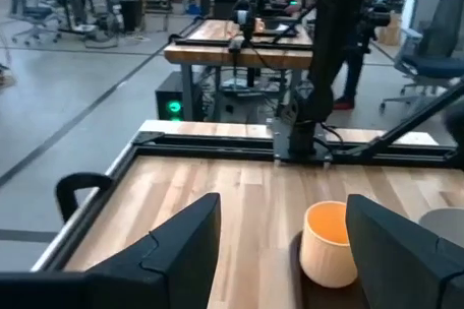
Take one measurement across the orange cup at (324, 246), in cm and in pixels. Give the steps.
Physical span ≈ 11.1 cm
Edges: (317, 203), (332, 287)
Apparent span = √((332 - 317)² + (287 - 203)²) = 85 px
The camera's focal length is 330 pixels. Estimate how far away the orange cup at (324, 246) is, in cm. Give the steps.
Depth = focal length · physical span / apparent span = 330 · 11.1 / 85 = 43.1 cm
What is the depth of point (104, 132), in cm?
268.0
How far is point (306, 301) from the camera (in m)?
0.428
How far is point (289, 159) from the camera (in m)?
0.714
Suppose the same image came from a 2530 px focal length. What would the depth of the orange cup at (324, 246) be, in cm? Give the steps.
Depth = focal length · physical span / apparent span = 2530 · 11.1 / 85 = 330.4 cm
